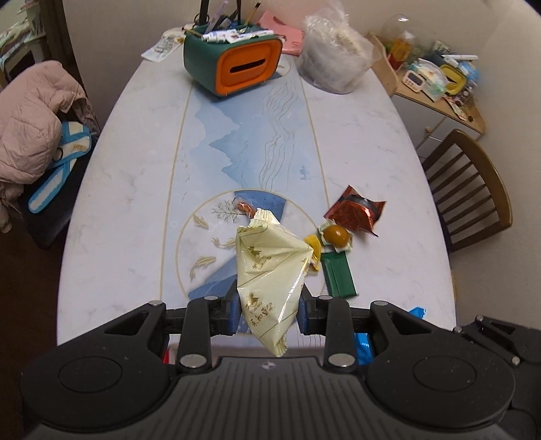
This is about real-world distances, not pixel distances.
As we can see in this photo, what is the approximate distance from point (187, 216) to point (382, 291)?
0.373m

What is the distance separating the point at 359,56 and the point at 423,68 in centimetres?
41.3

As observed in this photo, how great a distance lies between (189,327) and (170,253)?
0.330 metres

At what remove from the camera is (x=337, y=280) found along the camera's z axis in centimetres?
40.6

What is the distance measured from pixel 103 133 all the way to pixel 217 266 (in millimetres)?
389

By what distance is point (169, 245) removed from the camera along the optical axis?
385 mm

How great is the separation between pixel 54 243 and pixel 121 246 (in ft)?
1.754

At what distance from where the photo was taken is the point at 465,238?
0.876 m

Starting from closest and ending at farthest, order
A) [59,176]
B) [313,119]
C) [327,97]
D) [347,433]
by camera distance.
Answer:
[347,433], [313,119], [327,97], [59,176]

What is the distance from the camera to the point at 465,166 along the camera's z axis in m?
0.802

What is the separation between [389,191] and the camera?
20.52 inches

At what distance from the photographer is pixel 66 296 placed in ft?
1.011

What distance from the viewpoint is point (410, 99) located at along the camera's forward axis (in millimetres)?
709

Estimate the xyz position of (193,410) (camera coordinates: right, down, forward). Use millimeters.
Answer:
(-16, 40, 43)

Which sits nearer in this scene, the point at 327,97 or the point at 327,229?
the point at 327,229

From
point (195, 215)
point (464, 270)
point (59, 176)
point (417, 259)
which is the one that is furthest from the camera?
point (464, 270)

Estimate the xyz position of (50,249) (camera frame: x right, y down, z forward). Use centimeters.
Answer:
(-88.4, 9.9, 74.5)

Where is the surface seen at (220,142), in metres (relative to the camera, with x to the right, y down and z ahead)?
(-0.094, -0.166, 0.484)

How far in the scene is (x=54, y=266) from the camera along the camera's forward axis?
0.827 metres

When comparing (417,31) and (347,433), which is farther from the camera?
(417,31)

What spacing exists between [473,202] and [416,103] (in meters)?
0.493

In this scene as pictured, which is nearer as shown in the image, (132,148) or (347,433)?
(347,433)

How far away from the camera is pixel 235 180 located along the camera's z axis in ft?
1.495
